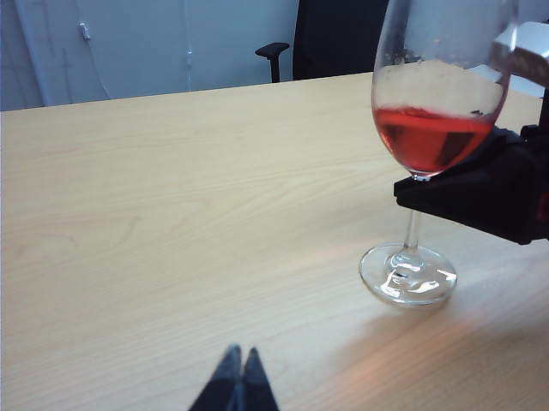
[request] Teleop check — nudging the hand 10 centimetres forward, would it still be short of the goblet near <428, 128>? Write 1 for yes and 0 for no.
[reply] 1
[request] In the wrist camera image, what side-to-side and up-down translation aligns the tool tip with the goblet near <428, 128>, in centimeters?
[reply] 9.2 centimetres right; 0.9 centimetres up
